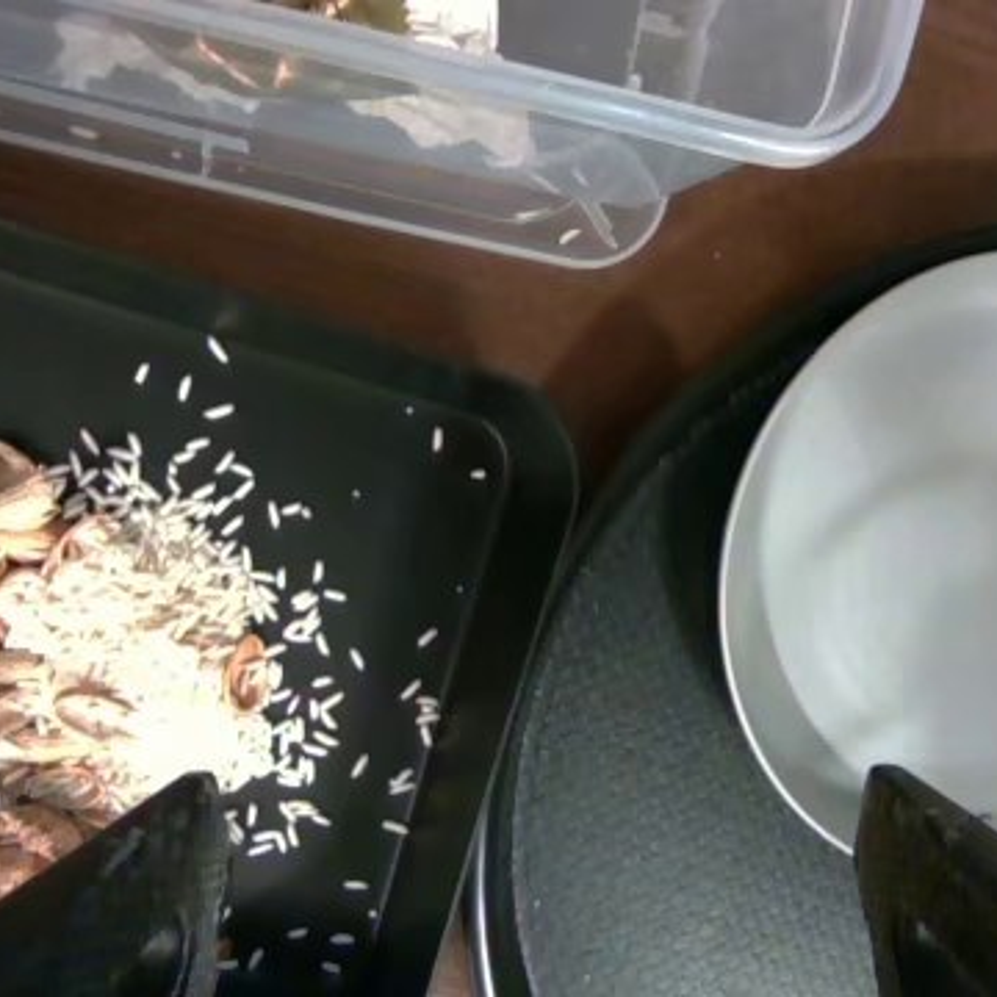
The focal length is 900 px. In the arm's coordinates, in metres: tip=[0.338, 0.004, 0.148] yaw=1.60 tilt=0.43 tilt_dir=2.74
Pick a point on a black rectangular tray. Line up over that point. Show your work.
Black rectangular tray: at (438, 499)
Spot straight below the gripper: (438, 584)
Gap right in the picture ≈ 0.000 m
Gap up in the picture ≈ 0.024 m
Picture right, in the arm's axes = (cos(yaw), sin(yaw)) = (cos(1.60), sin(1.60)) = (-0.029, 1.000)
Picture up, in the arm's axes = (-sin(yaw), cos(yaw)) = (-1.000, -0.029)
Move = gap right × picture right + gap up × picture up = 0.000 × (-0.029, 1.000) + 0.024 × (-1.000, -0.029) = (-0.024, -0.001) m
New position = tip + move = (0.338, 0.004) + (-0.024, -0.001) = (0.314, 0.003) m
Length of the move = √((-0.024)² + (-0.001)²) = 0.024 m
Lined up before the move (within 0.02 m)? 0.024 ≥ 0.02, so no
